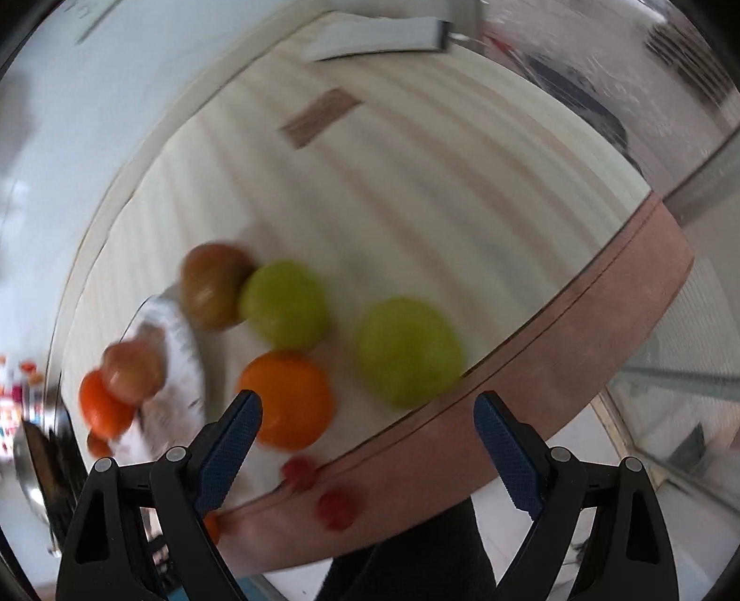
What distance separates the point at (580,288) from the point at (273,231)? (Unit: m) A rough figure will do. 0.23 metres
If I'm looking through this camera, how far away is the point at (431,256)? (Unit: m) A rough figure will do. 0.19 metres
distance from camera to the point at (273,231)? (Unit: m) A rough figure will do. 0.23 metres
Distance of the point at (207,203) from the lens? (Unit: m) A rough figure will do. 0.26 metres
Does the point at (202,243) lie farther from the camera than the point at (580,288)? Yes
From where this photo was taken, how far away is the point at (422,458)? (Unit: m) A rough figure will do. 0.17 metres
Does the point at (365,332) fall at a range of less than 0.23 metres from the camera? Yes
